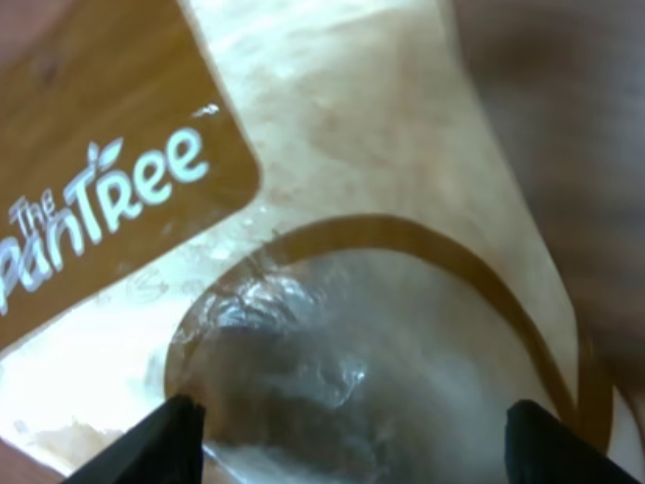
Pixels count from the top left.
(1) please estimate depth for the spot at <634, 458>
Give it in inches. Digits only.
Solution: 3.9
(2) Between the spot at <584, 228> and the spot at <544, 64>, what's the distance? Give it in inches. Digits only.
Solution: 1.3
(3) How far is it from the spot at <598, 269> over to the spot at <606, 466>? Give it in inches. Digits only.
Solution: 1.7
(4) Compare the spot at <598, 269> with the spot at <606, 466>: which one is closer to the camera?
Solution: spot at <606, 466>
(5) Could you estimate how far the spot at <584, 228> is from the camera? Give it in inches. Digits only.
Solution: 3.8
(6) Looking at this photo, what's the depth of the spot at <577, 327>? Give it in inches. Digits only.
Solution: 3.9
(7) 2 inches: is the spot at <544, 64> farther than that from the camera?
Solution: yes
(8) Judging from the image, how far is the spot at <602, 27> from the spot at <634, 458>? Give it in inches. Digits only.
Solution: 3.4
